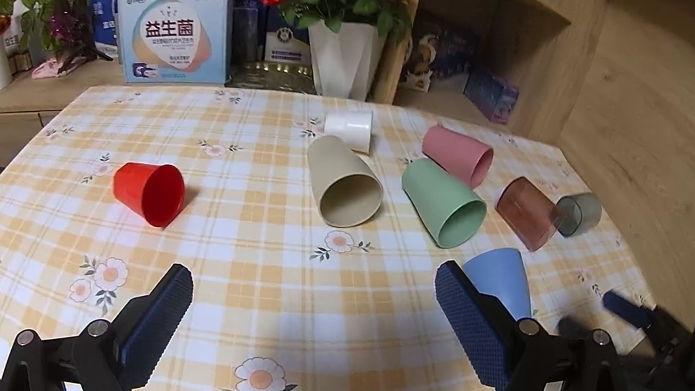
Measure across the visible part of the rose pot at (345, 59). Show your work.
Physical size ≈ 13.3 cm
Edges: (311, 58), (377, 63)
Apparent size = √((377 − 311)² + (63 − 58)²) = 66 px
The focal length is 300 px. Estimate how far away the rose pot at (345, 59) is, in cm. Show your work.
Depth = focal length × physical size / apparent size = 300 × 13.3 / 66 = 60.5 cm
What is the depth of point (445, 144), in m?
0.422
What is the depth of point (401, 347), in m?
0.224
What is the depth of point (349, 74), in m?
0.575
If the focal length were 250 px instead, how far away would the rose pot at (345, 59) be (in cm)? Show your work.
Depth = focal length × physical size / apparent size = 250 × 13.3 / 66 = 50.4 cm
